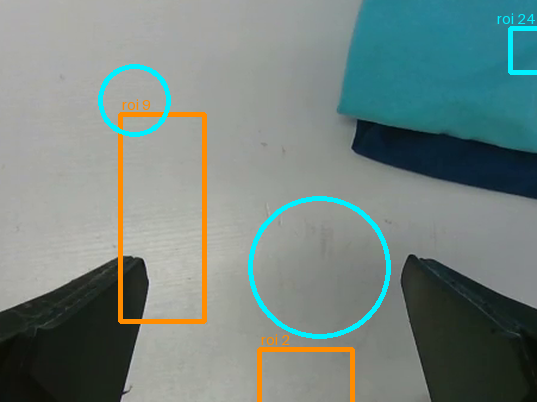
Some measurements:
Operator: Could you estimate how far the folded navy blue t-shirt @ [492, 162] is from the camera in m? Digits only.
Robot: 0.366
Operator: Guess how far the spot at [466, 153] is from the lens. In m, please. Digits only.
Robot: 0.366
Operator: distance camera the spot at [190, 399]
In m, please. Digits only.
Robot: 0.365
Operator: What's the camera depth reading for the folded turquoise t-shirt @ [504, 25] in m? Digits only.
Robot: 0.348
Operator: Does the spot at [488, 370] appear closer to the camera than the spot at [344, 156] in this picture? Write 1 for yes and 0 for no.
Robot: 1
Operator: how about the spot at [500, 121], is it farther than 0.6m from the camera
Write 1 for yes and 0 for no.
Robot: 0
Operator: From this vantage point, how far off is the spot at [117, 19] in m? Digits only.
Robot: 0.404
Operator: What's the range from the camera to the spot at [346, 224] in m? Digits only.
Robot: 0.383
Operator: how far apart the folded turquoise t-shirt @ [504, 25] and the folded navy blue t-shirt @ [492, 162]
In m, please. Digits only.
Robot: 0.103
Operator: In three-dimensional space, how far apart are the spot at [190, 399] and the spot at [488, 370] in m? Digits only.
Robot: 0.320
